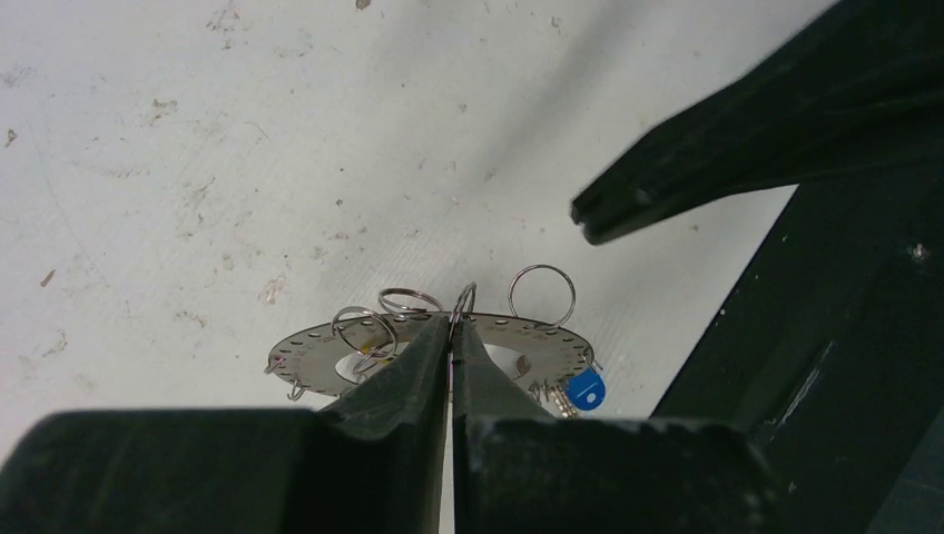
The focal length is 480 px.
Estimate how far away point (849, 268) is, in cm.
28.0
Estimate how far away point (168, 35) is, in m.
0.299
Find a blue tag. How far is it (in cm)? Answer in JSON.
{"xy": [578, 389], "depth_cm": 27.7}
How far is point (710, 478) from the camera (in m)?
0.031
